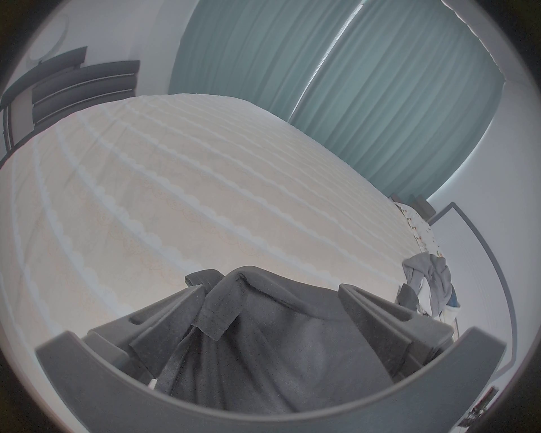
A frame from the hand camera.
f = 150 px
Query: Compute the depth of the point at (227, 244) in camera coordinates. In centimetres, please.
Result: Looks like 17.9 cm.
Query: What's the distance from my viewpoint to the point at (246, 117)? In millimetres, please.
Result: It's 586 mm away.
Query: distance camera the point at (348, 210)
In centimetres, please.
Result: That's 41.8 cm.
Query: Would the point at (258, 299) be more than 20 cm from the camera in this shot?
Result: No.
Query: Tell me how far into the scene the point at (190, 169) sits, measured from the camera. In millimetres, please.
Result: Close to 229 mm.
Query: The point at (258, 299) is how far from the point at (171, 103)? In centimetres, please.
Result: Approximately 65.2 cm.
